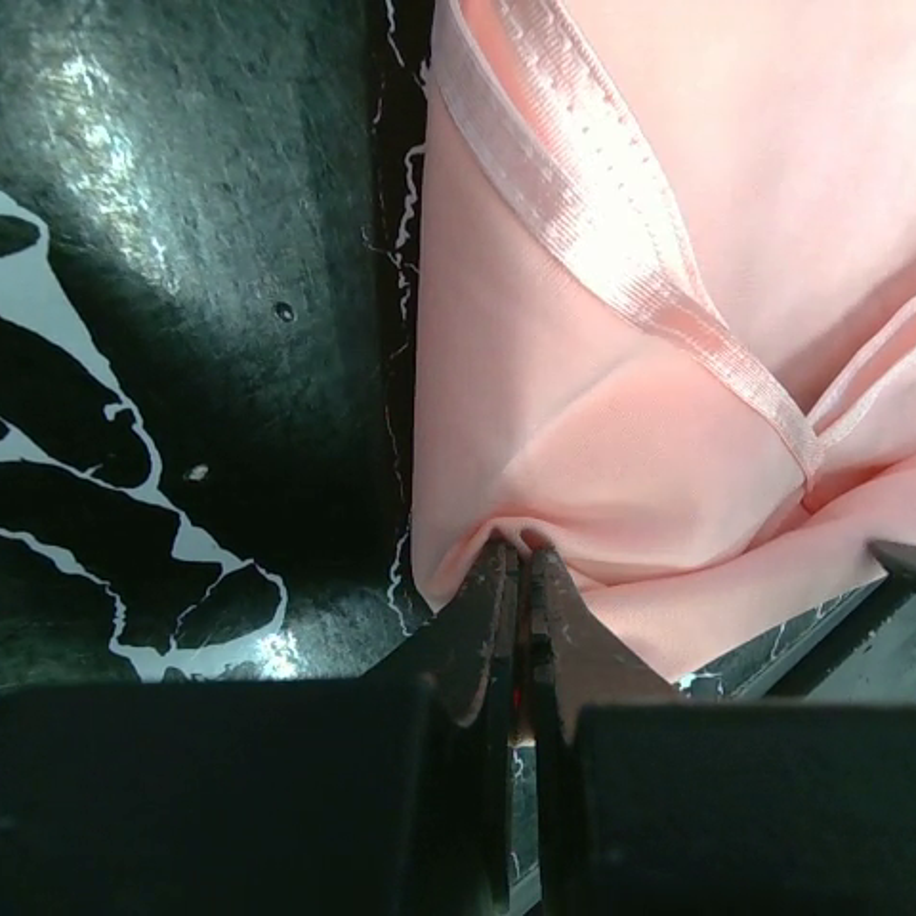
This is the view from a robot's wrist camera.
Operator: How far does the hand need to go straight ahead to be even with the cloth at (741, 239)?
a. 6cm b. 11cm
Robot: a.
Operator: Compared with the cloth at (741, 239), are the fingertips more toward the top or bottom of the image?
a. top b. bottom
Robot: b.
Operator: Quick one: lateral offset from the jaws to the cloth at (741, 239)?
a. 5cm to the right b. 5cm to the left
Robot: a.
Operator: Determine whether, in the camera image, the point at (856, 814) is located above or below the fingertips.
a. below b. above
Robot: a.
